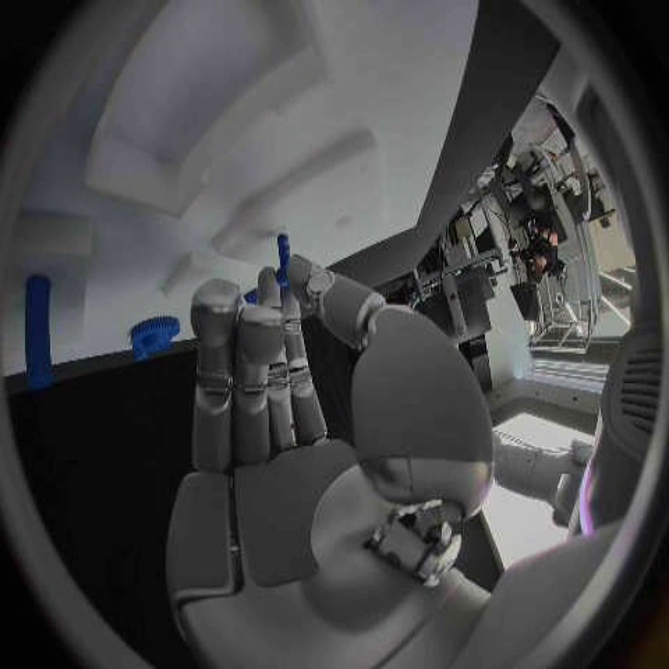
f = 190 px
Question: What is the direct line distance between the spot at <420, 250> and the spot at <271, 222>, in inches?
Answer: 13.2 inches.

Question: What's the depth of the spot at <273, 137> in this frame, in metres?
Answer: 0.061 metres.

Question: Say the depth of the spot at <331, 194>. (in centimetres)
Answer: 11.2 centimetres.

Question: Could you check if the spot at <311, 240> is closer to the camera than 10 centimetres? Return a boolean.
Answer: False

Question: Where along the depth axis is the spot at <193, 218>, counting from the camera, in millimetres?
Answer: 81 millimetres.

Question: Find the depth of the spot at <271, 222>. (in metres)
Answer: 0.114 metres.

